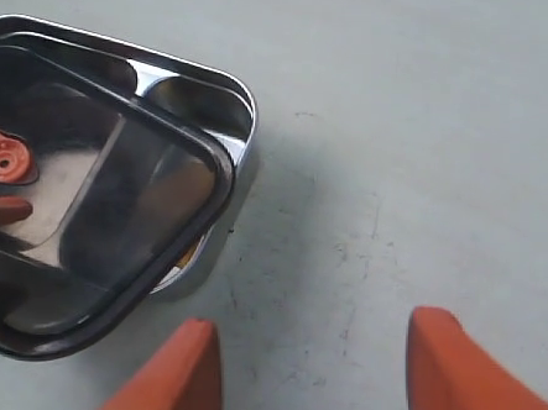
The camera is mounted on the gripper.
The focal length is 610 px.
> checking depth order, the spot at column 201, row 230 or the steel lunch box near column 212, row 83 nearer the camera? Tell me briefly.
The spot at column 201, row 230, it seems.
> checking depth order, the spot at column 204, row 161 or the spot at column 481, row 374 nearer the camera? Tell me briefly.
The spot at column 481, row 374, it seems.
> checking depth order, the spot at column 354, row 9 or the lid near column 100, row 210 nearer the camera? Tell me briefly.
The lid near column 100, row 210, it seems.
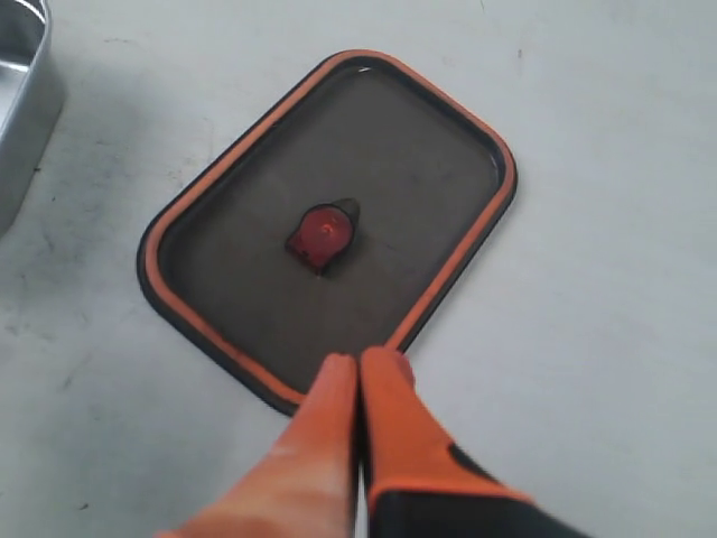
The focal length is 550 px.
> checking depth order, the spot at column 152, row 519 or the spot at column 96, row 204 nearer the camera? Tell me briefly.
The spot at column 152, row 519, it seems.
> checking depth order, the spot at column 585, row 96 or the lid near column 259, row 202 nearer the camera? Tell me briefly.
The lid near column 259, row 202, it seems.
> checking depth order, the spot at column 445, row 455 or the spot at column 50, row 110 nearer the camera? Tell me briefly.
The spot at column 445, row 455, it seems.
